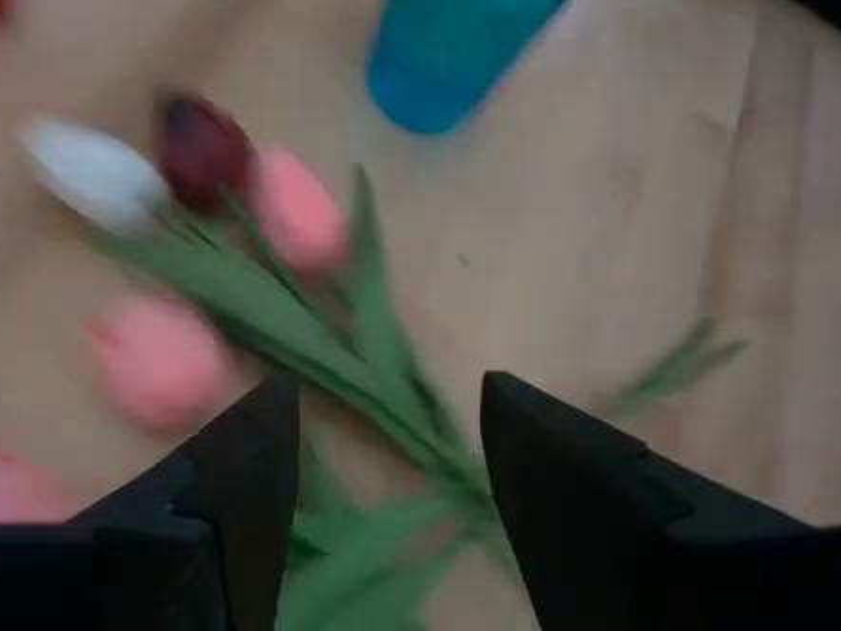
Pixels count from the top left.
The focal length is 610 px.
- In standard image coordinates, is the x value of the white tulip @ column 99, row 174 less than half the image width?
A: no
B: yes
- B
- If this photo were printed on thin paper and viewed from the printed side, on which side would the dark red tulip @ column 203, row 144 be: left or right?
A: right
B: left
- B
